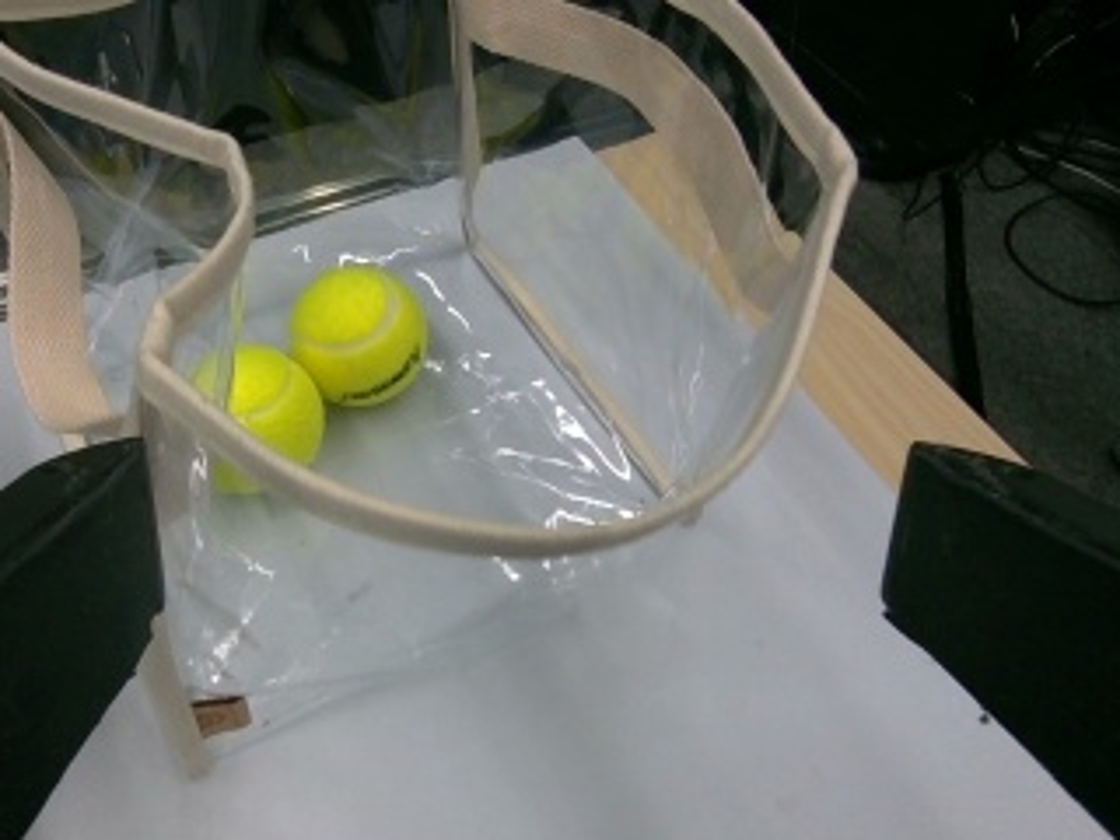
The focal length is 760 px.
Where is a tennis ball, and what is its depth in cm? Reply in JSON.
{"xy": [362, 334], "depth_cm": 35.5}
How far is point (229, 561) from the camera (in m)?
0.34
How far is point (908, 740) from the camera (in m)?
0.32
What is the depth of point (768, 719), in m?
0.32
